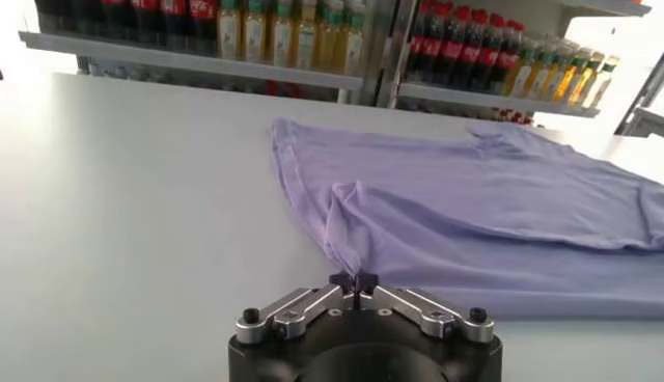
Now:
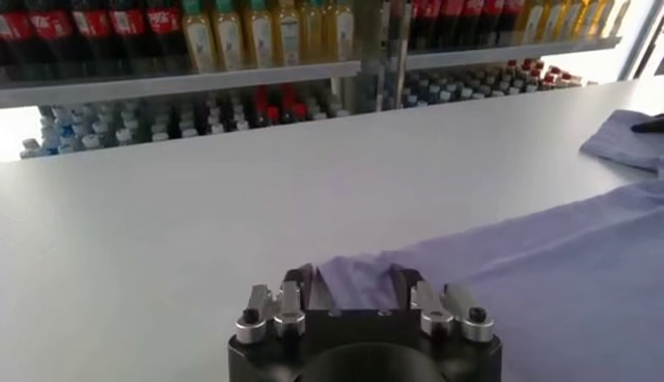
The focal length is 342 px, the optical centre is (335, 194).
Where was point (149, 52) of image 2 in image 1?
[184, 31]
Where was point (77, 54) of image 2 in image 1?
[124, 20]
